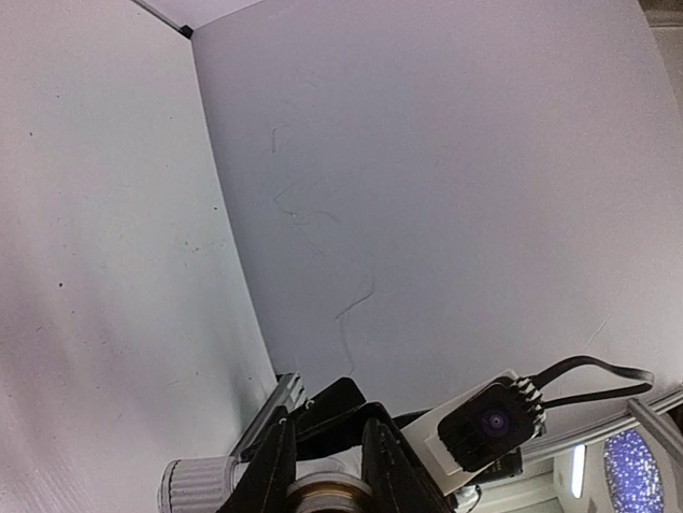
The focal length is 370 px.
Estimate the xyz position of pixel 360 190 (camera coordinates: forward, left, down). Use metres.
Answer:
(0.636, -0.034, -0.115)

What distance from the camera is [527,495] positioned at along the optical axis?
175.31 inches

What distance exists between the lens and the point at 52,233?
0.260m

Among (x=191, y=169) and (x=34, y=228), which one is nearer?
(x=34, y=228)

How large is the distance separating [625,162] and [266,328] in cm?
76.6

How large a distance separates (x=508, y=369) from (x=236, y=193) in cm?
61.4

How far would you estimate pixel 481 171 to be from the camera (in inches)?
23.57

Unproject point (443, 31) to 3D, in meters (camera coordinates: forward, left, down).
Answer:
(0.579, -0.194, -0.419)

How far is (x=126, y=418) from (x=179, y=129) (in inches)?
16.88

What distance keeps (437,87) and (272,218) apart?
1.257 feet

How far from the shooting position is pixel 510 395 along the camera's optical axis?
0.160 metres

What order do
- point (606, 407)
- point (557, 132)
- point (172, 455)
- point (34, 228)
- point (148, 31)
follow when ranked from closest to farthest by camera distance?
point (34, 228) → point (172, 455) → point (148, 31) → point (557, 132) → point (606, 407)

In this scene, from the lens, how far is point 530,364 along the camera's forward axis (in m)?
0.623

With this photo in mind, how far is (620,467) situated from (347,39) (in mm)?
3628

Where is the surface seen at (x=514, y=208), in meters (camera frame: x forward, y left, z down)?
(0.595, -0.306, -0.084)

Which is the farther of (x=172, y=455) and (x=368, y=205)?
(x=368, y=205)

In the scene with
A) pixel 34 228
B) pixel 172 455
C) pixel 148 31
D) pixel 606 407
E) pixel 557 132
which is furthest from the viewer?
pixel 606 407

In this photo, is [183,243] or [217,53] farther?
[217,53]

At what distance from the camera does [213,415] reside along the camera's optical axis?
442mm

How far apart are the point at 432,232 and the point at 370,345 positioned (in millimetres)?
236

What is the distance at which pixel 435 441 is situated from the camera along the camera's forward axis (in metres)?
0.182

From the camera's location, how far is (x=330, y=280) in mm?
660

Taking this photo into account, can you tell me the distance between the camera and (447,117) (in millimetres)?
598
